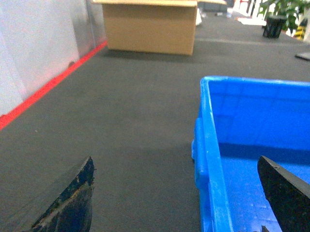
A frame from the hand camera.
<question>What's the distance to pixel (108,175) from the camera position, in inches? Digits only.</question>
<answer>15.6</answer>
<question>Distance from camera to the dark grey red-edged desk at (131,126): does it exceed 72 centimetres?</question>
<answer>no</answer>
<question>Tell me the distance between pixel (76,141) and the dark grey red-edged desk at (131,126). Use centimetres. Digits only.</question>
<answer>14.1</answer>
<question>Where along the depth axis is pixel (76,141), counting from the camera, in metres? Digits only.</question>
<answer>0.480</answer>
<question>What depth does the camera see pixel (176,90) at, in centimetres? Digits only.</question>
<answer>70.7</answer>
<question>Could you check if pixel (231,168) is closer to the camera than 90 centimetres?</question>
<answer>yes</answer>
